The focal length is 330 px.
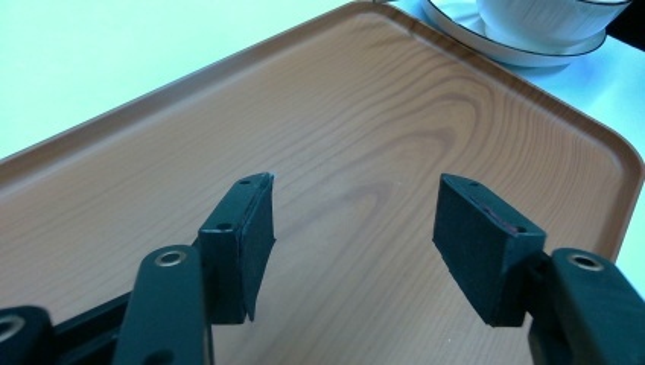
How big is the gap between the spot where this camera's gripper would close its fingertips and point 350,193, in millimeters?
85

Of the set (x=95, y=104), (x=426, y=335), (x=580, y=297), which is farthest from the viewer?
(x=95, y=104)

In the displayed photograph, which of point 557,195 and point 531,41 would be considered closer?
point 557,195

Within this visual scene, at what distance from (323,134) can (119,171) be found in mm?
124

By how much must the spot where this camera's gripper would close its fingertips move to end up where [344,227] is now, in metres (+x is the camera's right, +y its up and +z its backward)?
(0.003, -0.017, -0.072)

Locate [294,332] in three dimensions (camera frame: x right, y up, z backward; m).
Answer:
(-0.013, -0.069, -0.152)

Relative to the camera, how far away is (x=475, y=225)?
3.25 inches

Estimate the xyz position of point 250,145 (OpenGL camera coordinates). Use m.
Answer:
(-0.046, 0.024, -0.209)

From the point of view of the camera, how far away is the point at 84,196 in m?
0.175

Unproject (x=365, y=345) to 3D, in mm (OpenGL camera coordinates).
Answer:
(20, -76, -152)

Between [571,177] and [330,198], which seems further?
[571,177]

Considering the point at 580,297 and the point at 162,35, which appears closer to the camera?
the point at 580,297

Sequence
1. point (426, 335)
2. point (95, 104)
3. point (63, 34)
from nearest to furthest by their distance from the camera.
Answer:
point (426, 335)
point (95, 104)
point (63, 34)

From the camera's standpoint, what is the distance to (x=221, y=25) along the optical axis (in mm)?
280

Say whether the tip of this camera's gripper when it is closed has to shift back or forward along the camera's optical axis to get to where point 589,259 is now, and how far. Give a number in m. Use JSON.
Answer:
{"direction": "back", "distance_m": 0.047}

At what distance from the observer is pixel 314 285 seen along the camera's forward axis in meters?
0.165

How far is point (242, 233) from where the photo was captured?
0.073m

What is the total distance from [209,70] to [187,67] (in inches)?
1.01

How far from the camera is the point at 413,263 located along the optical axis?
0.585 feet

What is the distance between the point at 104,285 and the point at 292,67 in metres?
0.190

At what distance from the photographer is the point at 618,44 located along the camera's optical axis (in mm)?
354

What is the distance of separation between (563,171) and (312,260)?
19.3 cm

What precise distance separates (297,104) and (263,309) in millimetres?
141

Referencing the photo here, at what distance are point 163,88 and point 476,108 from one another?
229mm

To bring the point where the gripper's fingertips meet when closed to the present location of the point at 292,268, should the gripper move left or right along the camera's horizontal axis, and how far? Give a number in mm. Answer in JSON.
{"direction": "left", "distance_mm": 25}

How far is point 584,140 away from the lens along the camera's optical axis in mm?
253

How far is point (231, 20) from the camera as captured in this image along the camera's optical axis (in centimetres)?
28.6
